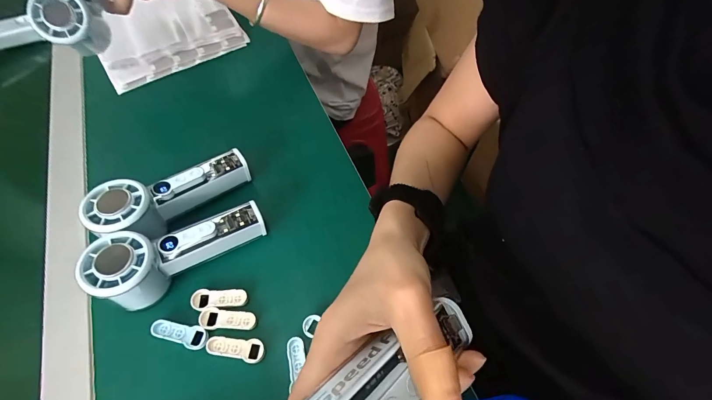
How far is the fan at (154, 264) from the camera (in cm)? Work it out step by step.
Edge pixels: (75, 278), (266, 234)
True span: about 18.5 cm
Span in pixels = sqrt((266 - 75)^2 + (278 - 234)^2) = 196 px
Focal length: about 340 px
Depth = focal length * true span / span in pixels = 340 * 18.5 / 196 = 32.1 cm
